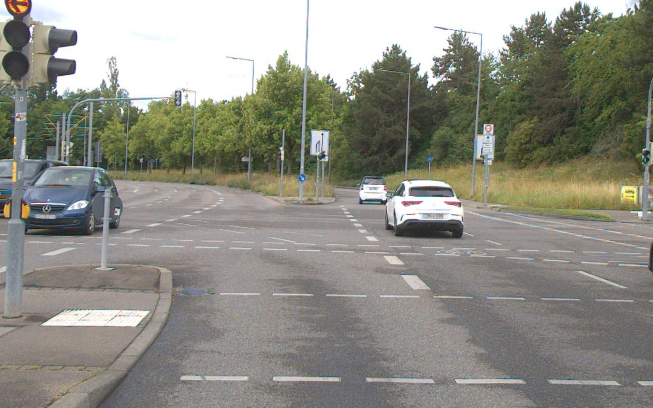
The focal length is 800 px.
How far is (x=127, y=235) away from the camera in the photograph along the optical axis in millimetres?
18987

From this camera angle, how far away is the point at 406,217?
66.0 feet

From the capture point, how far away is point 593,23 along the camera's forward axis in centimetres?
6756

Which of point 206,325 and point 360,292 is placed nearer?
point 206,325

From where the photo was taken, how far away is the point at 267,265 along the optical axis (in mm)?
13224

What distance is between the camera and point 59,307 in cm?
868

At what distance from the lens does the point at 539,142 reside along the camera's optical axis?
71.4 meters

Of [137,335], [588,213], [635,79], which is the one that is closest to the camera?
[137,335]

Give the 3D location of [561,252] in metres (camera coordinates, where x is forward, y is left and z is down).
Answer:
(16.69, -4.92, 0.96)

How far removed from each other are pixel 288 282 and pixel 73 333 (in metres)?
4.06

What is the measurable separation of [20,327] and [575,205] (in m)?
35.5

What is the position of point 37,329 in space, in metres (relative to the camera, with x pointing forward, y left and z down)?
(7.51, 2.68, 1.10)

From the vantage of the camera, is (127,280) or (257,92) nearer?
(127,280)

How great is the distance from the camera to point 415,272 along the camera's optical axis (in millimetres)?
12665

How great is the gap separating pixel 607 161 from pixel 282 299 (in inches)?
2254

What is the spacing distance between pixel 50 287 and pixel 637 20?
6506 cm

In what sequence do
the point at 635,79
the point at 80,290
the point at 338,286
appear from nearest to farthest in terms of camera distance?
the point at 80,290 → the point at 338,286 → the point at 635,79

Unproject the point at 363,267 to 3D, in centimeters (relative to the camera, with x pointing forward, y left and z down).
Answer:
(1322, -60, 99)

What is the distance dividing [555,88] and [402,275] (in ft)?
211

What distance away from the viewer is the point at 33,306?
879 cm

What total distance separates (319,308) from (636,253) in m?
10.2

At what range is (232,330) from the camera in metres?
7.86

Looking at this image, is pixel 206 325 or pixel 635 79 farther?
pixel 635 79
